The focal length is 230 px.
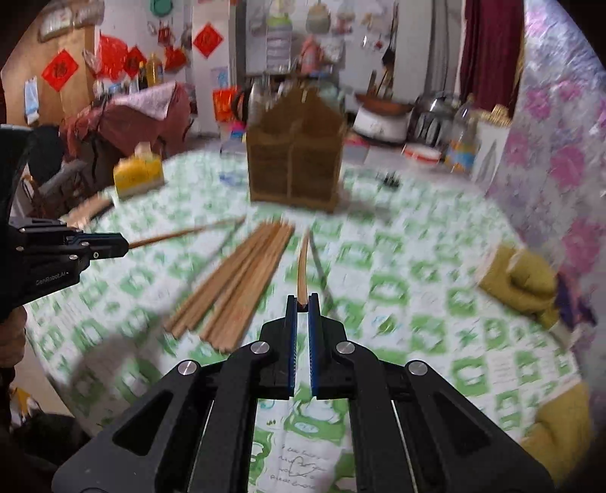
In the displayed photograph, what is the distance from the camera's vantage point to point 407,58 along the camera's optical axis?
1472 mm

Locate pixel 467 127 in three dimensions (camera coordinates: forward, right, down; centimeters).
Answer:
(56.8, 55.0, -38.6)

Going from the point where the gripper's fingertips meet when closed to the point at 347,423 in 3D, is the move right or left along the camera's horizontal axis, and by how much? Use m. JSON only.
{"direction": "right", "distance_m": 0.031}

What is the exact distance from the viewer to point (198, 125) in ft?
7.89

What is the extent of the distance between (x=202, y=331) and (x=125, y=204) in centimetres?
36.8

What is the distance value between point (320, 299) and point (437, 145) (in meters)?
0.83

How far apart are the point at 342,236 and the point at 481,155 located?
0.82 metres

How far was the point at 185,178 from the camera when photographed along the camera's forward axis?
0.47 m

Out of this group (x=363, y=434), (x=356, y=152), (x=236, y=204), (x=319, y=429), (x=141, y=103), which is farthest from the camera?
(x=141, y=103)

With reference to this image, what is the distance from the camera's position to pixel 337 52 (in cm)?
169.1

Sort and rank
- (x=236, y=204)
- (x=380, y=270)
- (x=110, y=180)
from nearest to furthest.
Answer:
(x=380, y=270), (x=236, y=204), (x=110, y=180)

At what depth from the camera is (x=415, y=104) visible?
0.76m

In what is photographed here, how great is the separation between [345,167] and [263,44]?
2403mm

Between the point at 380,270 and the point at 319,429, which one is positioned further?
the point at 380,270

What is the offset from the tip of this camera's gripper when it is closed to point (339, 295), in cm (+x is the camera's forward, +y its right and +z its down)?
(10.3, 3.6, 1.7)

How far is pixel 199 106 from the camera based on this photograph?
2.22 m

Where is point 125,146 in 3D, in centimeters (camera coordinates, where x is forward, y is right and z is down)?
(118.9, -125.8, -68.6)

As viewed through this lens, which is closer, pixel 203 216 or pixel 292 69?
pixel 203 216

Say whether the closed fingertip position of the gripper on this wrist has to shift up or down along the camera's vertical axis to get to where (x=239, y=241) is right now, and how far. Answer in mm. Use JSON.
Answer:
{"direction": "up", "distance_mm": 38}

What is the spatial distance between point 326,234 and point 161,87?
1941 mm

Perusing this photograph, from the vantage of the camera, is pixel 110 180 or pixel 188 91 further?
pixel 188 91

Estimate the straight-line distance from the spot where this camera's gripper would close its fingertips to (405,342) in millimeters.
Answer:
122

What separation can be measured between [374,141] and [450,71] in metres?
1.74

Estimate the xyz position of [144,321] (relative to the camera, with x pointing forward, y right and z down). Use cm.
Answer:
(18.3, -15.8, 7.8)

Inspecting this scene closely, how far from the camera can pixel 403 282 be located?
249 millimetres

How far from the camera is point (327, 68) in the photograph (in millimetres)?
1803

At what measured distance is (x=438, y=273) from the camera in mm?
261
